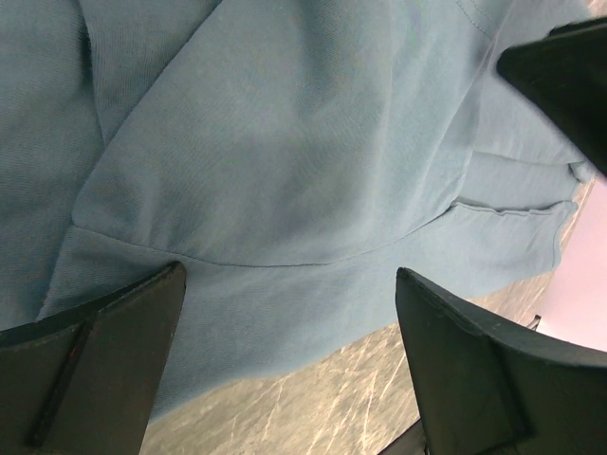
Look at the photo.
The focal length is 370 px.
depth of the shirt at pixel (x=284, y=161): 16.4 cm
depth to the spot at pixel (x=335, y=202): 18.7 cm
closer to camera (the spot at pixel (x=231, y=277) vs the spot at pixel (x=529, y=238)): the spot at pixel (x=231, y=277)
